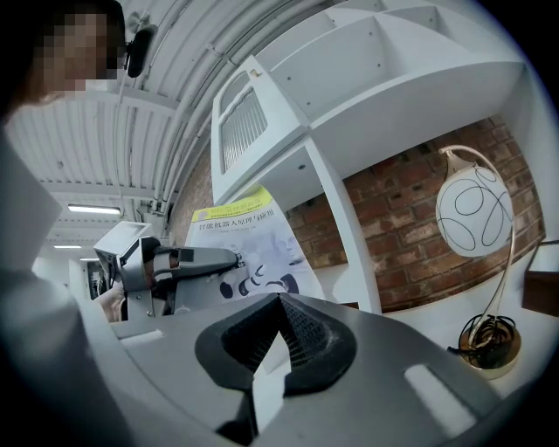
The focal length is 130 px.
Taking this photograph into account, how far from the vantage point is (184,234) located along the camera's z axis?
1.70 meters

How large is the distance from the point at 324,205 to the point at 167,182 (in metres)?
2.35

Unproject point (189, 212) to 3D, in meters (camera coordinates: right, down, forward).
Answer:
(-1.211, -0.178, 1.567)

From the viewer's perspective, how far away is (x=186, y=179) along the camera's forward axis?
5.776 ft

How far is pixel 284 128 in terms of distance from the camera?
0.20 m

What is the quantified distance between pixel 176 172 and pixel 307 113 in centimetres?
201.8

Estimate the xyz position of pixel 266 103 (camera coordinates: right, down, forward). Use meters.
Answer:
(-0.028, -0.273, 0.230)

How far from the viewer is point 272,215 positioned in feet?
0.78

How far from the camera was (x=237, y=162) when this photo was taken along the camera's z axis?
0.921ft

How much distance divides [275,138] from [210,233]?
20.6 cm

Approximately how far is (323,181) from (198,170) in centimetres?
174.8

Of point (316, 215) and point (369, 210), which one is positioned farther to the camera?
point (316, 215)

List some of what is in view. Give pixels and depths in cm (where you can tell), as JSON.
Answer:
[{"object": "shelf", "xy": [349, 95]}, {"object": "book", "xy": [248, 248], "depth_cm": 20.2}]

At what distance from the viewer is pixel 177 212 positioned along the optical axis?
2.08 metres

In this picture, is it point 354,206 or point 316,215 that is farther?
point 316,215

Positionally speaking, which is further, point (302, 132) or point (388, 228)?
point (388, 228)

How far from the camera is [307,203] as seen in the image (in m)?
0.52

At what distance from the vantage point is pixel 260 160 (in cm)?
23.5
